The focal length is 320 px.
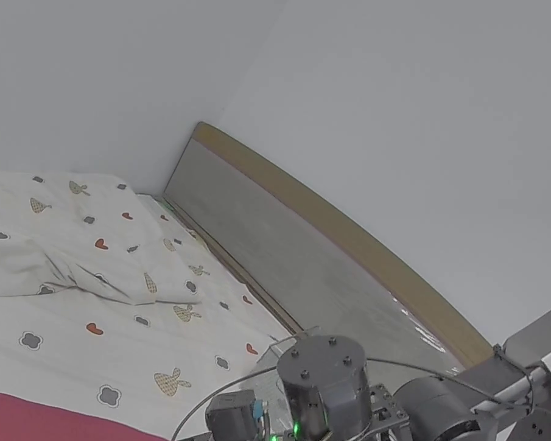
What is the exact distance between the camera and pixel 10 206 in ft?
2.181

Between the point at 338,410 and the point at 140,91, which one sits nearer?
the point at 338,410

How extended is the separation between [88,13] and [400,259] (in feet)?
4.231

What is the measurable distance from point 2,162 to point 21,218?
339mm

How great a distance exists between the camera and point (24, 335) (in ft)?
1.448

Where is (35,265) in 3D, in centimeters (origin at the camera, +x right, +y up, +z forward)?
(-51.1, -7.9, 54.6)

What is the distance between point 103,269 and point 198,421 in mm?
428

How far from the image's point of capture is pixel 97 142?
3.595 ft

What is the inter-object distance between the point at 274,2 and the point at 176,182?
0.974 metres

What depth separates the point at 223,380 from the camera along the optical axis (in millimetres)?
692

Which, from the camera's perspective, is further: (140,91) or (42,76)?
(140,91)

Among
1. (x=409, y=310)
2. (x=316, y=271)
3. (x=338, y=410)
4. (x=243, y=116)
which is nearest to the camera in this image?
(x=338, y=410)

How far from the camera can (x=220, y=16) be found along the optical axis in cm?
123.5

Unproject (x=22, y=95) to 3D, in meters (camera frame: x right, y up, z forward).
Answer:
(-0.751, 0.446, 0.778)

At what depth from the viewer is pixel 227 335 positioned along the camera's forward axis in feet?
2.833

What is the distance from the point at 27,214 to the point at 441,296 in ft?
4.197

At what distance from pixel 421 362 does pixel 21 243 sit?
1.140 meters

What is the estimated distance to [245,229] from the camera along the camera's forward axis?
127.6 cm

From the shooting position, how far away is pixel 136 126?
1.205 m

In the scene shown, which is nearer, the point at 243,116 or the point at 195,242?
the point at 195,242

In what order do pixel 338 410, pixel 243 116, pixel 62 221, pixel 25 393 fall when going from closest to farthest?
pixel 338 410 < pixel 25 393 < pixel 62 221 < pixel 243 116

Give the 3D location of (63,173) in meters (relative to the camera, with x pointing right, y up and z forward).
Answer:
(-0.751, 0.206, 0.989)

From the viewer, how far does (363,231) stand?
3.782ft
